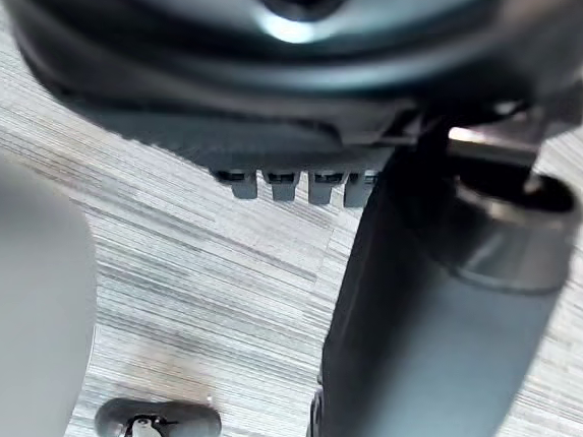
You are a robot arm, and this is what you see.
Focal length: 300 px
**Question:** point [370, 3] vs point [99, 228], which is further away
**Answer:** point [99, 228]

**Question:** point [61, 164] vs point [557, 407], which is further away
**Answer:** point [557, 407]

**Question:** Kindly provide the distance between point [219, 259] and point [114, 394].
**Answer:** roughly 26.4 cm

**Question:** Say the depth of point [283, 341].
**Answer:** roughly 57.0 cm

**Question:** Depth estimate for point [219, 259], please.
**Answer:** roughly 55.9 cm

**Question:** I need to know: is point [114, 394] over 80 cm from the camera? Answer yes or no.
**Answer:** no

